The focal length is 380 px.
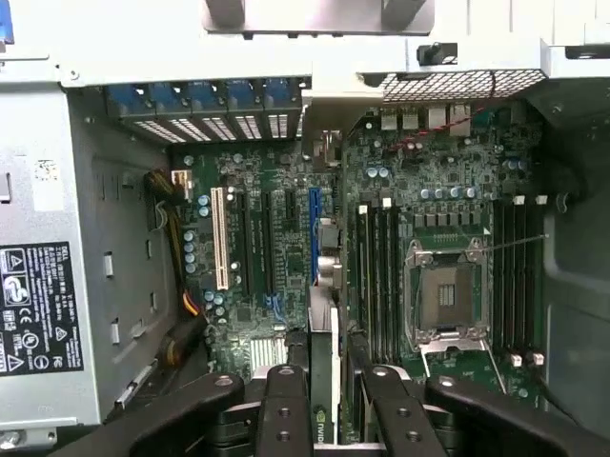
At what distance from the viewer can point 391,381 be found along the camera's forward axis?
10.3cm

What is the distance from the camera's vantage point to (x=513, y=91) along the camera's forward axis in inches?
10.76

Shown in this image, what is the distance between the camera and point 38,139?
0.569 feet

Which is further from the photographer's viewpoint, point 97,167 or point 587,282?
point 587,282

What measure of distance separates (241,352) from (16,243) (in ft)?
0.665

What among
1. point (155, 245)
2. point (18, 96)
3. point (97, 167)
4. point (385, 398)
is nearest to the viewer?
point (385, 398)

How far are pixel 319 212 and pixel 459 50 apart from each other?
0.176m

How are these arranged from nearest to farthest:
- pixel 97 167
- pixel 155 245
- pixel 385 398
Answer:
pixel 385 398 < pixel 97 167 < pixel 155 245

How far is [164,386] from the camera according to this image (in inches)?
9.49

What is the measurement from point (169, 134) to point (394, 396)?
24.1 cm

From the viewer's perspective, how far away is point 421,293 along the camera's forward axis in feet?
1.103

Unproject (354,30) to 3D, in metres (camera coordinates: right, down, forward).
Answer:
(0.045, -0.181, 0.332)

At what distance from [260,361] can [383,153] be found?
0.211 metres

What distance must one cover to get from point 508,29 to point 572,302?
252 mm

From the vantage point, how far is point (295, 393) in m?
0.094

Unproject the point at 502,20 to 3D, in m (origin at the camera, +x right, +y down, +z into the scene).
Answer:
(0.183, -0.196, 0.342)

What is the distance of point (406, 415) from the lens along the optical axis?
0.084 meters

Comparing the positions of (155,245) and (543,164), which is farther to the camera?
(543,164)

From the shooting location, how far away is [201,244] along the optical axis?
1.064ft

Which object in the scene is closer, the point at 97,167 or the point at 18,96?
the point at 18,96

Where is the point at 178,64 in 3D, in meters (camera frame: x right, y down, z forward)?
(-0.057, -0.077, 0.170)

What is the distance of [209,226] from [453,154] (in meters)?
0.221

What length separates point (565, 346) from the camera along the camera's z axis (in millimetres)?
320
